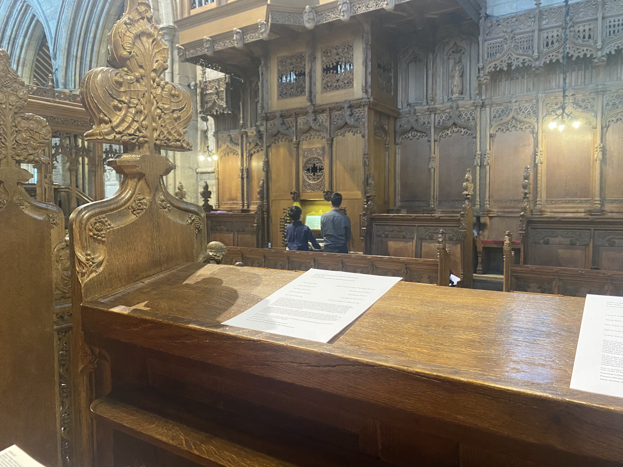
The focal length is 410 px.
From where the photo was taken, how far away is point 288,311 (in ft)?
4.47

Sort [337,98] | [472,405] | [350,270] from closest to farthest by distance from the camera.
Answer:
[472,405]
[350,270]
[337,98]

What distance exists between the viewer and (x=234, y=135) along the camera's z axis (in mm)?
11609

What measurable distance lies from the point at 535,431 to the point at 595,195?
27.7 feet

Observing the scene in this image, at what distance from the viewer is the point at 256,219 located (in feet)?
29.7

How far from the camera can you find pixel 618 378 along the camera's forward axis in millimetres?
834

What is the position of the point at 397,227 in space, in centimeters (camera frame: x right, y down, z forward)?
(152, -11, 723)

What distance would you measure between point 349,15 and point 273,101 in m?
2.71

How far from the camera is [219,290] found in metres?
1.65

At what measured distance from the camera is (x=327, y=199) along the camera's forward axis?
7.79 m

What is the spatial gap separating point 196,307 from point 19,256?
4.44 feet

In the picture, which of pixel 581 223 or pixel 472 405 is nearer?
pixel 472 405

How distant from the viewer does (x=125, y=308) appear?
1.49 metres

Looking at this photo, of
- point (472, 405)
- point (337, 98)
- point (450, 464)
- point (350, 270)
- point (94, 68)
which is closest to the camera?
point (472, 405)

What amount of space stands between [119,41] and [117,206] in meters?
0.68

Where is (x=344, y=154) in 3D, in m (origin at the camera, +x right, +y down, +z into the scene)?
(0.71, -1.72, 8.85)

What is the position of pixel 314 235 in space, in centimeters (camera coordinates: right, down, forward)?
(6, 5, 906)

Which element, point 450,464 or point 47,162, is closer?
point 450,464

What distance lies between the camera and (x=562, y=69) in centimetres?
788

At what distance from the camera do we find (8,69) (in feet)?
7.78

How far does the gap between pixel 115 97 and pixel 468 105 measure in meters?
8.46

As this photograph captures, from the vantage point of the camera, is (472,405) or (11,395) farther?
(11,395)

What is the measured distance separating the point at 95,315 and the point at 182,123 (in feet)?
3.08
